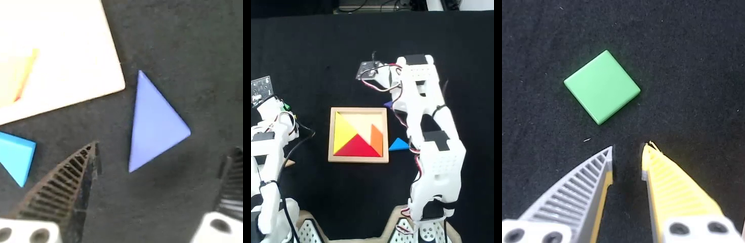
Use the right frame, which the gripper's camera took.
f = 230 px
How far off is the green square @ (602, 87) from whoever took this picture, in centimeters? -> 14.0 centimeters.
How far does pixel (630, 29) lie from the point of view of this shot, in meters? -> 0.154 meters.
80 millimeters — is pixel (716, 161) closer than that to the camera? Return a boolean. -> False
